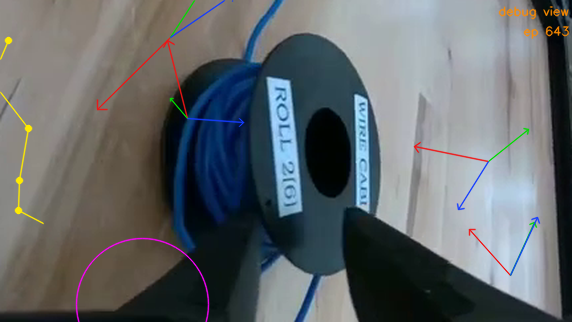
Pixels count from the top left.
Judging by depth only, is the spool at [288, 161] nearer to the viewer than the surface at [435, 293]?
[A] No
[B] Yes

[A] No

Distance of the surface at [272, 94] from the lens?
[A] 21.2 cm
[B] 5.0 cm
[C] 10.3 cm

[C] 10.3 cm

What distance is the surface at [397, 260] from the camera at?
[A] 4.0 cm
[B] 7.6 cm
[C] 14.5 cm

[B] 7.6 cm

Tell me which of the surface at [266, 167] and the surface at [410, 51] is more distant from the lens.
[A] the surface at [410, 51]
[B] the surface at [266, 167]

[A] the surface at [410, 51]

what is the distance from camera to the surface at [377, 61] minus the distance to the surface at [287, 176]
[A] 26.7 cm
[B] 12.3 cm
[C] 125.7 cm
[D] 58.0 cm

[B] 12.3 cm

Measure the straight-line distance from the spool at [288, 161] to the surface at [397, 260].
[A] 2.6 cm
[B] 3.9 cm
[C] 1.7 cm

[B] 3.9 cm

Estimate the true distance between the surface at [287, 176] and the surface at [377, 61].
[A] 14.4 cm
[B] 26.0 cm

[A] 14.4 cm

